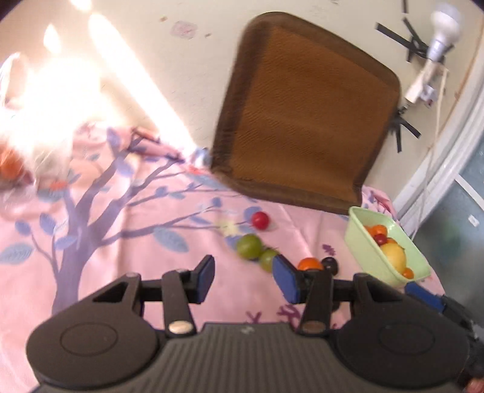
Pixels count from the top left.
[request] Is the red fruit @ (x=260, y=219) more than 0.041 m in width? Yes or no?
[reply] no
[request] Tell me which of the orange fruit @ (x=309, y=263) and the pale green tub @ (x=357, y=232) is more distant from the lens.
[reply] the pale green tub
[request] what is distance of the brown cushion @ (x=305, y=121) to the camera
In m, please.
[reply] 0.395 m
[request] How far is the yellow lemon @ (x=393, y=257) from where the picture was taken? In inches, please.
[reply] 11.6 in
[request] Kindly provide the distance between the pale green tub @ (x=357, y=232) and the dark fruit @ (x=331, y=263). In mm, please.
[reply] 103 mm
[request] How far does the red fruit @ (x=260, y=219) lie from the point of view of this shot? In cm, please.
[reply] 29.9 cm
